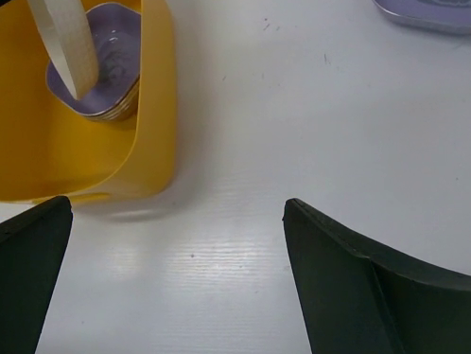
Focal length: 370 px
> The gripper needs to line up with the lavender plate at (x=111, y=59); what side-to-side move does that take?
Left by 3.9 in.
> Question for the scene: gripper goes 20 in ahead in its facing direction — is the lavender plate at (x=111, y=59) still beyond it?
No.
